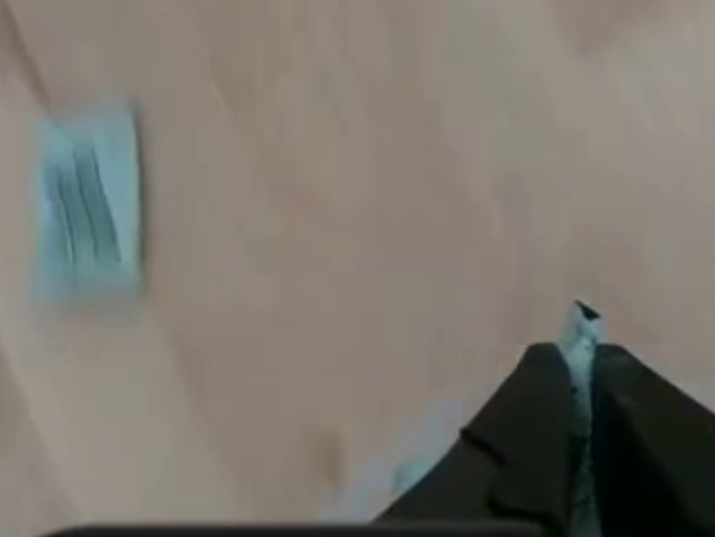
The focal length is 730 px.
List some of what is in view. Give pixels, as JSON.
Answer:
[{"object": "thin paper packet", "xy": [576, 330]}]

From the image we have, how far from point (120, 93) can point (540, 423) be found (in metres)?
0.194

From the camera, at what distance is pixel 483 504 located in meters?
0.060

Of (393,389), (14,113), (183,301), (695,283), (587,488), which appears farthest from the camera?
(14,113)

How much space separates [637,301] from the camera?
18.0 centimetres

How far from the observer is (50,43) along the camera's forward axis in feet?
0.795

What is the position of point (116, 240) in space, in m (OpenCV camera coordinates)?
(-0.068, -0.008, 0.228)

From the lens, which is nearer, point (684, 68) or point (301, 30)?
point (684, 68)

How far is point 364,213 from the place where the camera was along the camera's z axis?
0.207 metres

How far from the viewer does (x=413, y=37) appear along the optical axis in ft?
0.671

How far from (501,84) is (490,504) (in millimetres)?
155

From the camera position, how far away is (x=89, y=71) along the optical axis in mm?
237

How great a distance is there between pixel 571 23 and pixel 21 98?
168mm

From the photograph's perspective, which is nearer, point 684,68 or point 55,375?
point 684,68

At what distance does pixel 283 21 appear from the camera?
218mm

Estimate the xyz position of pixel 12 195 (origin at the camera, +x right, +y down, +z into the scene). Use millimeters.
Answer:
(-102, -22, 243)

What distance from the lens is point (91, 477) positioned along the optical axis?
23.0 cm

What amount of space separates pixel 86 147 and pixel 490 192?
0.121 metres
